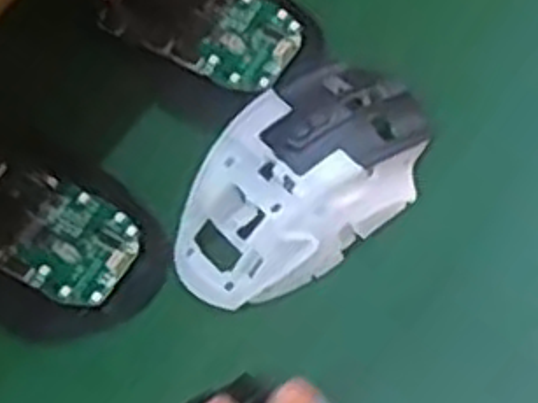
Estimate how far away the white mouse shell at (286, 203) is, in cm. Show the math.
Opposite edges: (179, 281), (409, 91)
Physical size ≈ 12.0 cm
Size in the image = sqrt((409 - 179)^2 + (281 - 91)^2) = 298 px
Focal length ≈ 1020 px
Distance = focal length * physical size / size in the image = 1020 * 12.0 / 298 = 41.1 cm
